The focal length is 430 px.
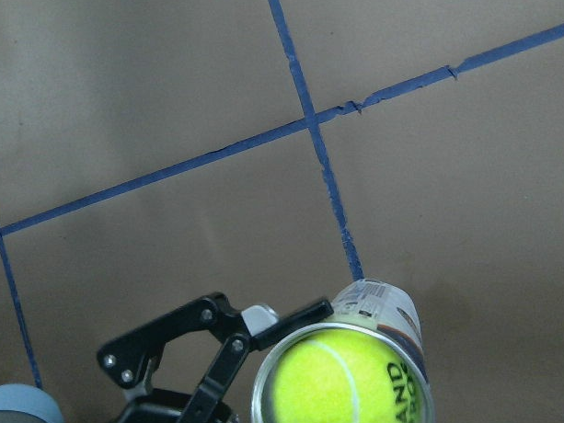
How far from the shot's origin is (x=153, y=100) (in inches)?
17.23

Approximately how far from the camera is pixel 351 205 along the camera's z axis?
38.9 centimetres

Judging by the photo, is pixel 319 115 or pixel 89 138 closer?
pixel 319 115

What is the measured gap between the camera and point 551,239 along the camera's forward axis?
0.35 metres

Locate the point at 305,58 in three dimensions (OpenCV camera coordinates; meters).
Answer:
(0.022, -0.142, 0.391)

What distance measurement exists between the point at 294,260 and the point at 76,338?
27.4 centimetres

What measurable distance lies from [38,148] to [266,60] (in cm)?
28.2

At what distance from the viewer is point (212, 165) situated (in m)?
0.42

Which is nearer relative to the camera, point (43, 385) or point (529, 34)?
point (529, 34)

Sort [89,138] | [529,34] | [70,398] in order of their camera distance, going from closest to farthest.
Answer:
[529,34] → [89,138] → [70,398]

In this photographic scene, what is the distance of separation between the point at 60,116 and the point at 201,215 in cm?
20.0

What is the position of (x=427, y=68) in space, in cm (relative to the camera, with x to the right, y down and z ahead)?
(12.5, -12.3, 36.3)

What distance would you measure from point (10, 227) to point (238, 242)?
0.29 m

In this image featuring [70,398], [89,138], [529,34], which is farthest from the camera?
[70,398]

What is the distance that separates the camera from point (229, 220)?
1.389ft

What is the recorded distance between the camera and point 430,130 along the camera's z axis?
0.37 metres

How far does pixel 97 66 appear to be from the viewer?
453mm

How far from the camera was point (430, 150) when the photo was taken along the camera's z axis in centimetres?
36.7

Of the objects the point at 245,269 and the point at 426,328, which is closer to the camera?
the point at 426,328

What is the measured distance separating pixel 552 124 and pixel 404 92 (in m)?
0.12

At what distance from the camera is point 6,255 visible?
0.50m

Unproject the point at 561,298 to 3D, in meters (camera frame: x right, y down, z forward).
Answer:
(0.229, 0.071, 0.347)

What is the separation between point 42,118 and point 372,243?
386 mm
